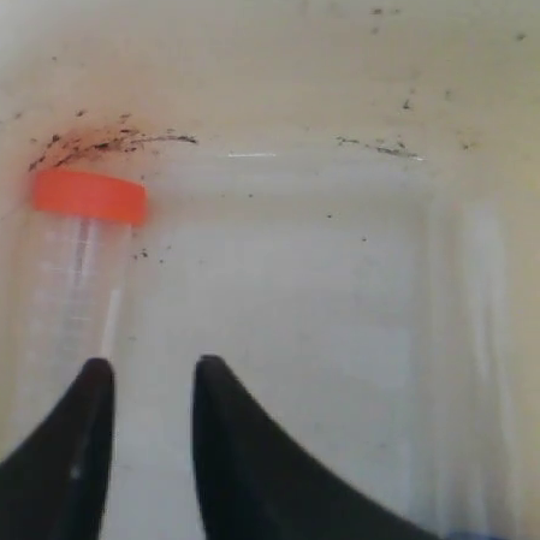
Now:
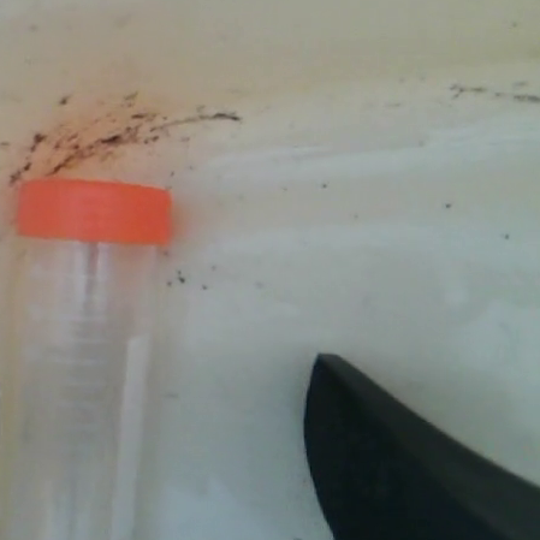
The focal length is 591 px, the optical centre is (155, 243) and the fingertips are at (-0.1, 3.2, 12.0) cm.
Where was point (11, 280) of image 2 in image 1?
[21, 243]
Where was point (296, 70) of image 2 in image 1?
[235, 116]
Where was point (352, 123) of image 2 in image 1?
[272, 154]
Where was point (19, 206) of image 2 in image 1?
[34, 187]
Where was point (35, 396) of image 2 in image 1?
[39, 328]
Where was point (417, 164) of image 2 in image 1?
[313, 186]
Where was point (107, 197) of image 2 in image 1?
[101, 187]
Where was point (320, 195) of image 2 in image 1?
[246, 203]
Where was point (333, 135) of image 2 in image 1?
[259, 161]
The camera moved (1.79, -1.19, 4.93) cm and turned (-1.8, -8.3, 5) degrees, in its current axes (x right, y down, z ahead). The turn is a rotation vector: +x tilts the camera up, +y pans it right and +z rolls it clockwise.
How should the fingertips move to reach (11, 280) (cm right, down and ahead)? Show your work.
In image 1: (21, 243)
Lens distortion: small
With the camera's turn undone = (21, 243) rotated by (1.8, 8.3, -5) degrees = (108, 232)
Shift in x = 108 - 11 = 97 px
Pixels from centre = 108 - 155 = -47 px
Depth = (focal length * move right - pixels from centre * move ahead) / shift = (591 * 1.79 - (-47) * 4.93) / 97 = (1057.89 - (-231.71)) / 97 = 1289.6 / 97 = 13.3 cm
Right of the camera = (x - centre x) * depth / focal length = (11 - 155) * 13.3 / 591 = -3.2 cm
Down from the camera = (y - centre y) * depth / focal length = (280 - 243) * 13.3 / 591 = 0.8 cm
From the fingertips = (right, down, depth) - fingertips = (-3.2, 0.8, 13.3) - (-0.1, 3.2, 12.0) = (-3.1, -2.4, 1.3) cm
Between the fingers? no
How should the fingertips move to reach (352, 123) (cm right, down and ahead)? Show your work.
In image 1: (272, 154)
Lens distortion: small
With the camera's turn undone = (272, 154) rotated by (1.8, 8.3, -5) degrees = (356, 117)
Shift in y = 117 - 123 = -6 px, too small to triangulate
Estimated depth: about 12.5 cm
Right of the camera = (x - centre x) * depth / focal length = (352 - 155) * 12.5 / 591 = 4.2 cm
Down from the camera = (y - centre y) * depth / focal length = (123 - 243) * 12.5 / 591 = -2.5 cm
From the fingertips = (right, down, depth) - fingertips = (4.2, -2.5, 12.5) - (-0.1, 3.2, 12.0) = (4.3, -5.7, 0.5) cm
Between the fingers? no
